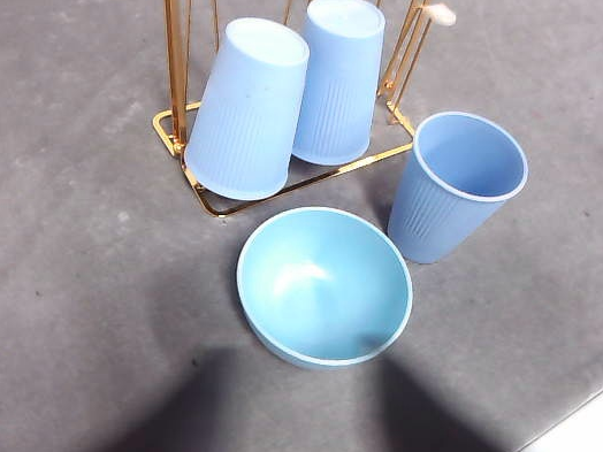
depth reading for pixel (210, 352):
37.0 cm.
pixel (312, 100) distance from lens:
39.5 cm.
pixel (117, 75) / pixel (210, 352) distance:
29.8 cm.
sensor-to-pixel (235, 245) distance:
42.4 cm.
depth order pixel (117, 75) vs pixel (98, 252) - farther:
Pixel (117, 75).
